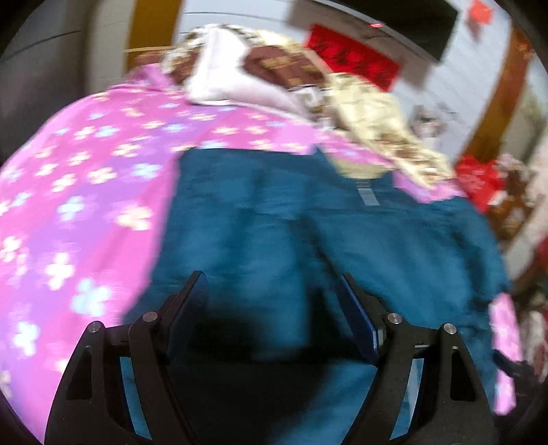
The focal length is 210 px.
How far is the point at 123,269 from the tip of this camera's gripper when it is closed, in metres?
0.14

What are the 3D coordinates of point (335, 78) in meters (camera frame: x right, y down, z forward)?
(0.279, -0.636, 0.735)

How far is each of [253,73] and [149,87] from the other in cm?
34.4

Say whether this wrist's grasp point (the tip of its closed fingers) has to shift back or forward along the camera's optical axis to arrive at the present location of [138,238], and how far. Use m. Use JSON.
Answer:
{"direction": "forward", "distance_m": 0.059}

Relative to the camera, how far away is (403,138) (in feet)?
2.39

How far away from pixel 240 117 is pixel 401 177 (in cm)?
47.1

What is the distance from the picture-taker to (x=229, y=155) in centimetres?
27.8

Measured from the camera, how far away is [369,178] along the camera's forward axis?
0.36 m

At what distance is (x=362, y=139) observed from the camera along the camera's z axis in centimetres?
60.0

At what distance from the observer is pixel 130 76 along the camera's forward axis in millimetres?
510

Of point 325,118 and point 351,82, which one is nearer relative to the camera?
point 325,118

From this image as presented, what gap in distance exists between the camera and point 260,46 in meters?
0.45

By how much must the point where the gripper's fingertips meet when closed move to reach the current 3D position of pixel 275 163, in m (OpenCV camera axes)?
(0.006, -0.117, 0.152)

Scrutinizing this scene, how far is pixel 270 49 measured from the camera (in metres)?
0.46

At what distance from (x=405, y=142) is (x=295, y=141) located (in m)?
0.61

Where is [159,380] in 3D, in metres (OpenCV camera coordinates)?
(-0.032, 0.045, 0.042)

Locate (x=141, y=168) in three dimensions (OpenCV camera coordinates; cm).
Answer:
(-19.1, -8.1, 26.0)

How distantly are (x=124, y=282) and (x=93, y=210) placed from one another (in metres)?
0.11

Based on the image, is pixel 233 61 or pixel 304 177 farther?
pixel 233 61

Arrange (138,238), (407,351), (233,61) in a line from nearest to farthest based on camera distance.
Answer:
1. (407,351)
2. (138,238)
3. (233,61)

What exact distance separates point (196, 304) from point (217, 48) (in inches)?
28.54

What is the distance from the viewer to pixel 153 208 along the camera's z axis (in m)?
0.22

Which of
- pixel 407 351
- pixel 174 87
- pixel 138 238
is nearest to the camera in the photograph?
pixel 407 351

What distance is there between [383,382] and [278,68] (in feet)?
2.15

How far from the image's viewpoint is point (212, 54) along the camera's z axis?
48.4cm

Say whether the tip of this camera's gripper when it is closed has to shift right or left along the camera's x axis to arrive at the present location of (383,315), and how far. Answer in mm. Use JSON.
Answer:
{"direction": "right", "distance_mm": 47}

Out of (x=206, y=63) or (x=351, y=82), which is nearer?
(x=206, y=63)
